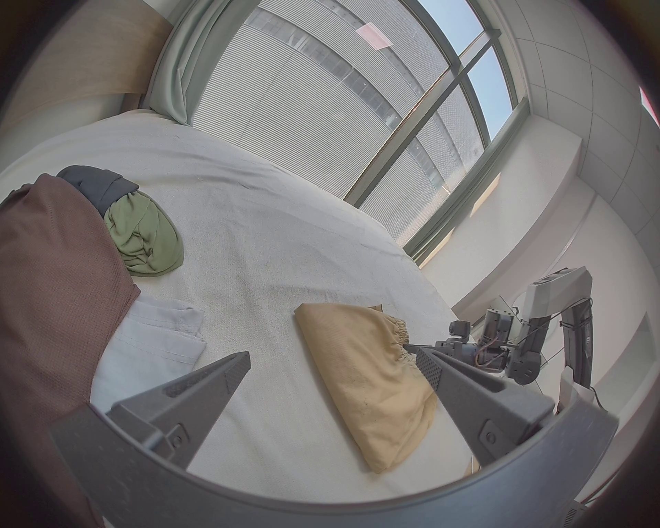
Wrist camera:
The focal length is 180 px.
[INFO] point x=308, y=404-point x=264, y=230 closer to camera: point x=308, y=404
[INFO] point x=182, y=252-point x=347, y=219 closer to camera: point x=182, y=252
[INFO] point x=257, y=170-point x=330, y=250 closer to camera: point x=330, y=250
